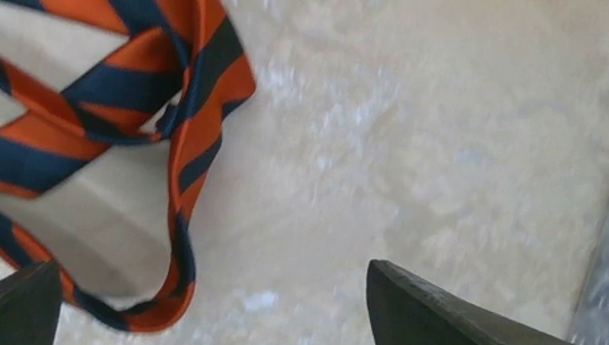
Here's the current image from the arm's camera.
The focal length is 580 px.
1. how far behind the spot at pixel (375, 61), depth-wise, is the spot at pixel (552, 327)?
About 4.1 centimetres.
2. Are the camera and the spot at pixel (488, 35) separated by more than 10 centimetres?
Yep.
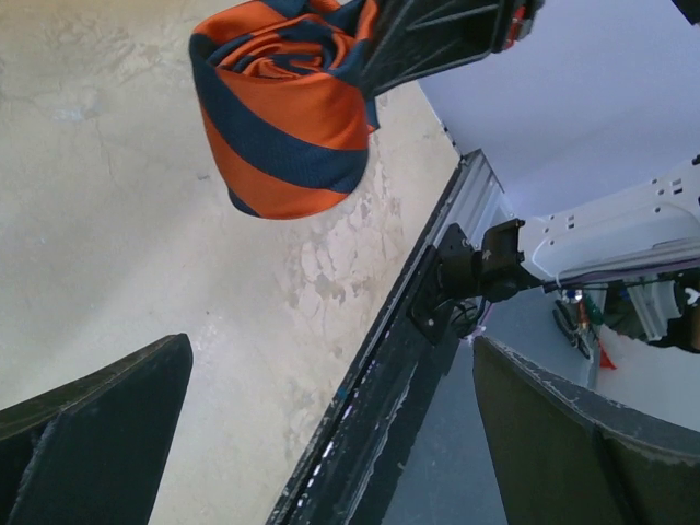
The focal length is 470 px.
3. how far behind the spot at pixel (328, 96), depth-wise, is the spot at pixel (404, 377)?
About 42.4 centimetres.
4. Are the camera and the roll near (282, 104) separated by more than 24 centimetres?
Nope.
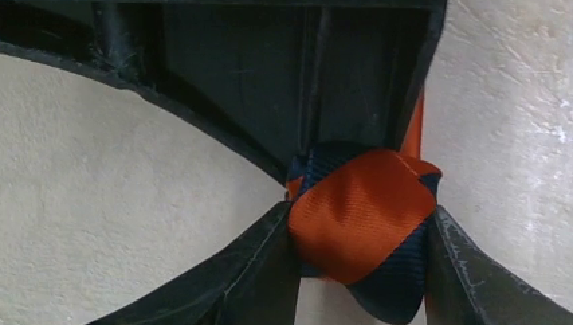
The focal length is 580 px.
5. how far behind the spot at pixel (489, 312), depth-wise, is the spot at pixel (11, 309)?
About 11.3 centimetres.
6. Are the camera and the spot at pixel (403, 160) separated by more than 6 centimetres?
Yep.
